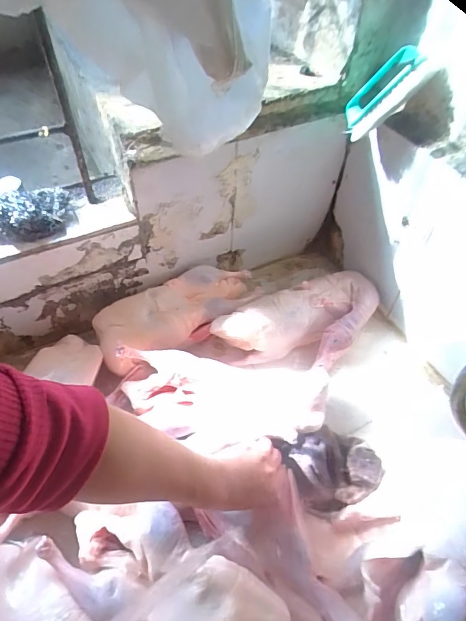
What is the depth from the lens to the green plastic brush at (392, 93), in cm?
56.8
